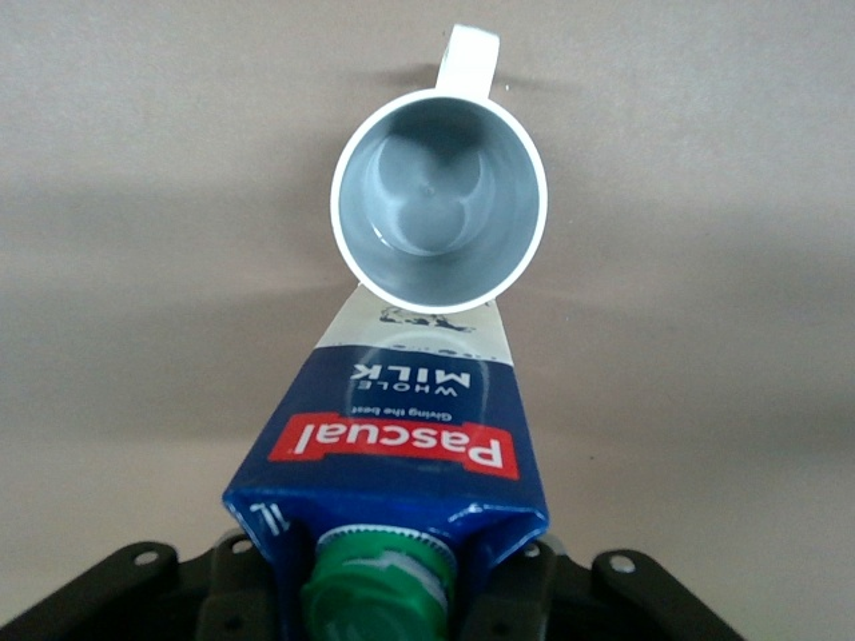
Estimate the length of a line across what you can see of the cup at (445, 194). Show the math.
Physical size ≈ 8.0 cm
Opposite edges: (362, 283), (516, 120)
Size in pixels = √((516 − 362)² + (283 − 120)²) = 224 px
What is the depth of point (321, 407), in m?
0.133
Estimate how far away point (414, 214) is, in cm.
27.9
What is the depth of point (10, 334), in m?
0.301
